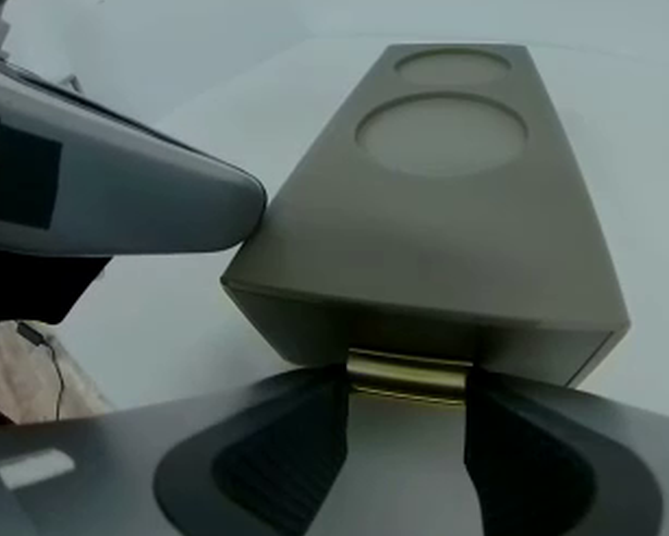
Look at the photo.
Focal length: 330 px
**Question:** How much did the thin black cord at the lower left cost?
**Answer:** I can't tell the cord's price from a photo.

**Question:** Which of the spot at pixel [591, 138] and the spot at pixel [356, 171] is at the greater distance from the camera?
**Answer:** The spot at pixel [591, 138].

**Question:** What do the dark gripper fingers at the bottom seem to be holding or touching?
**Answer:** A gold-coloured handle on a grey box

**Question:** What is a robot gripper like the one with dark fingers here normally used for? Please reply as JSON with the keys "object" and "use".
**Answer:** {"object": "robot gripper", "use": "grasping and moving objects"}

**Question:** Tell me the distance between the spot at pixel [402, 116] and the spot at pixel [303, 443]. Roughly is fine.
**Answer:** Roughly 141 mm.

